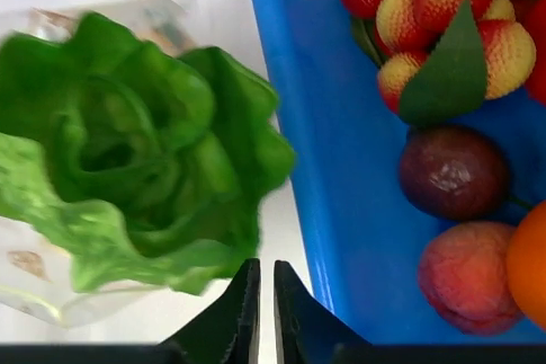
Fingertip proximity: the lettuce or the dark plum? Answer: Looks like the lettuce.
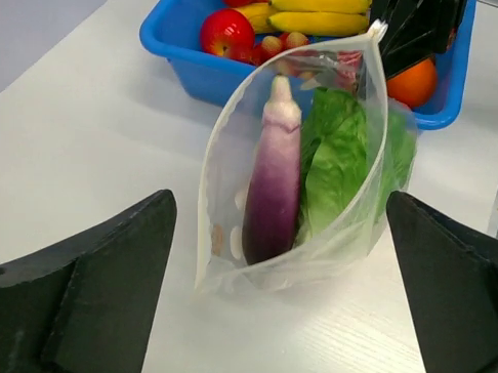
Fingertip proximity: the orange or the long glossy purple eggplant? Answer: Looks like the long glossy purple eggplant.
